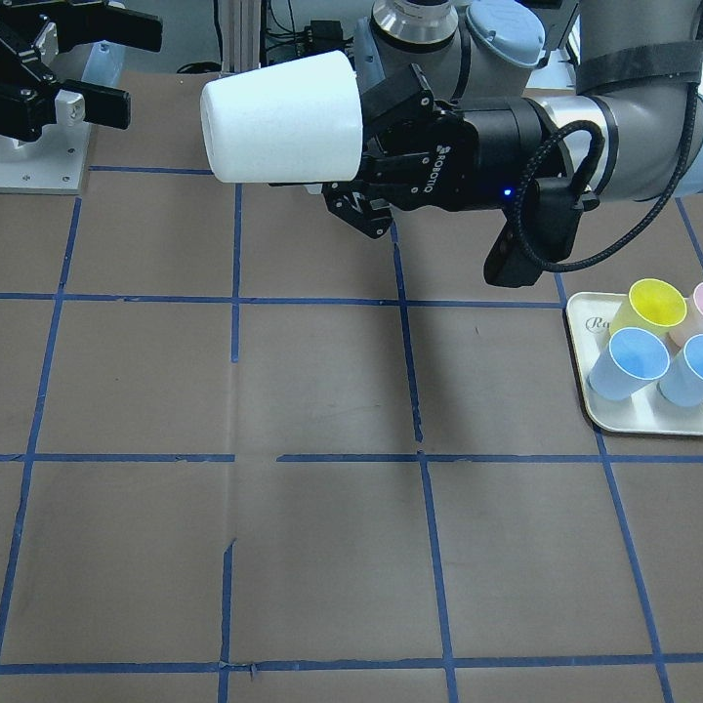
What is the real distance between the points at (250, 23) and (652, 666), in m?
1.061
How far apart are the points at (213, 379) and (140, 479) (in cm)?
16.2
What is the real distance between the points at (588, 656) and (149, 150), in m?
0.937
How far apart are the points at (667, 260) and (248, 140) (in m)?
0.894
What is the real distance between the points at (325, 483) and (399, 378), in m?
0.185
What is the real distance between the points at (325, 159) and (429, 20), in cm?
59.6
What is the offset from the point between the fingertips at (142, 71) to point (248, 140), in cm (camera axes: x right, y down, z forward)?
6.9, 5.6, -4.1
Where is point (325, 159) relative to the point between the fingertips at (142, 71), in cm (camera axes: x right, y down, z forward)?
11.4, 6.4, -2.9
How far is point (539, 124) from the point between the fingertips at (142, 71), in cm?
26.1
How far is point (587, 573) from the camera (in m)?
0.804
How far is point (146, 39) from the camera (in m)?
0.456
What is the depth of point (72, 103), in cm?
38.6
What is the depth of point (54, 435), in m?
0.860
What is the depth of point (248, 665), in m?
0.735
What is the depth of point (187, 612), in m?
0.763
